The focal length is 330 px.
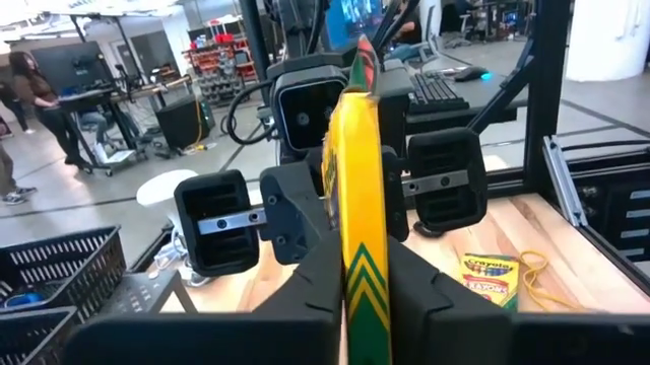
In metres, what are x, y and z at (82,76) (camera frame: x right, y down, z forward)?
(-2.783, -1.249, 3.699)

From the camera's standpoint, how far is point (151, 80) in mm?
4310

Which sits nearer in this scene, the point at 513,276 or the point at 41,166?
the point at 513,276

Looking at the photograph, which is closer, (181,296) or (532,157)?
(181,296)

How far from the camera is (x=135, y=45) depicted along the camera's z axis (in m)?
4.173

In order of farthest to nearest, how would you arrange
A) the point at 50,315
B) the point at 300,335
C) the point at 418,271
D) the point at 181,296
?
1. the point at 181,296
2. the point at 50,315
3. the point at 418,271
4. the point at 300,335

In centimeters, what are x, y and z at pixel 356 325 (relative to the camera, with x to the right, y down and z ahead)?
(0.7, 3.2, 7.5)

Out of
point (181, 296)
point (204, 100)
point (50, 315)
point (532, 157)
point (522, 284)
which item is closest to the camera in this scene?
point (50, 315)

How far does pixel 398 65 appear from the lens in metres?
1.218

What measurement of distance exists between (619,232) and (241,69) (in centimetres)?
462.3

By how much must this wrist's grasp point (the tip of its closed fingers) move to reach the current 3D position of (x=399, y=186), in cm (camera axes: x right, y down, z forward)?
(3.0, -1.9, 7.4)

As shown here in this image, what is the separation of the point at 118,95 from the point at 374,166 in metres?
4.712

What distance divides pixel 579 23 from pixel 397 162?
4320 millimetres

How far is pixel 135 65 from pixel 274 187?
193.61 inches

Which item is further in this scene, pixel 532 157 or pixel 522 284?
pixel 532 157

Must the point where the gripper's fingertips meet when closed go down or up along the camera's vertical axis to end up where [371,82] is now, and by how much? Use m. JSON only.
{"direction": "up", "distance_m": 0.049}

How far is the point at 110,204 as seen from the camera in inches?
124.32

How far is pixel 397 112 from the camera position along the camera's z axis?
0.932 meters

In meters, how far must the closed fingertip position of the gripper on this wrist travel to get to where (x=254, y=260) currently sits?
0.108

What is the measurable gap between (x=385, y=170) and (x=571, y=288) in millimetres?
368

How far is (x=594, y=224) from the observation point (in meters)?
0.599

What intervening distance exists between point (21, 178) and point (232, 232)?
5748mm

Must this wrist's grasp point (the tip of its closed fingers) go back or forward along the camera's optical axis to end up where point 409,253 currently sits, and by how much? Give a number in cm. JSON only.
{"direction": "back", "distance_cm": 2.3}

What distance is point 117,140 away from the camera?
14.279ft

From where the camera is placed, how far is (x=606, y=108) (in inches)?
115.23

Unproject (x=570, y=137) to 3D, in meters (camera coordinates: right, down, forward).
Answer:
(1.929, -0.389, 2.589)

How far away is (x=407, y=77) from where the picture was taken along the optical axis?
1.031 metres
